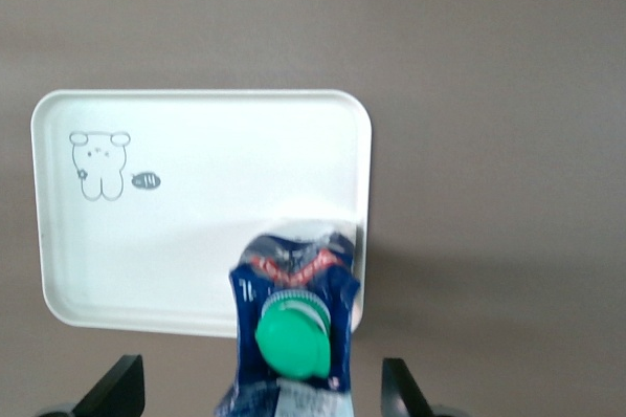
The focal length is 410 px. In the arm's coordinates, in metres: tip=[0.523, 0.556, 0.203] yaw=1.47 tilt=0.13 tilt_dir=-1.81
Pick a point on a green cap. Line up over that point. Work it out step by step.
Green cap: at (294, 324)
Going straight down, the gripper lands at: (277, 341)
Offset right in the picture ~ 0.008 m
Offset up in the picture ~ 0.009 m
Picture right, in the arm's axes = (cos(yaw), sin(yaw)) = (cos(1.47), sin(1.47)) = (0.101, 0.995)
Picture up, in the arm's axes = (-sin(yaw), cos(yaw)) = (-0.995, 0.101)
Move = offset right * picture right + offset up * picture up = 0.008 * (0.101, 0.995) + 0.009 * (-0.995, 0.101) = (-0.008, 0.009) m
Goal = tip + move = (0.523, 0.556) + (-0.008, 0.009) = (0.515, 0.565) m
Length of the move = sqrt((-0.008)**2 + 0.009**2) = 0.012 m
Already lined up (within 0.02 m)? 0.012 < 0.02, so yes
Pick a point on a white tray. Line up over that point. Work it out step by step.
White tray: at (148, 219)
Going straight down, the gripper lands at: (277, 341)
Offset right in the picture ~ -0.148 m
Offset up in the picture ~ 0.040 m
Picture right, in the arm's axes = (cos(yaw), sin(yaw)) = (cos(1.47), sin(1.47)) = (0.101, 0.995)
Picture up, in the arm's axes = (-sin(yaw), cos(yaw)) = (-0.995, 0.101)
Move = offset right * picture right + offset up * picture up = -0.148 * (0.101, 0.995) + 0.040 * (-0.995, 0.101) = (-0.055, -0.143) m
Goal = tip + move = (0.523, 0.556) + (-0.055, -0.143) = (0.468, 0.413) m
Length of the move = sqrt((-0.055)**2 + (-0.143)**2) = 0.153 m
Already lined up (within 0.02 m)? 0.153 >= 0.02, so no
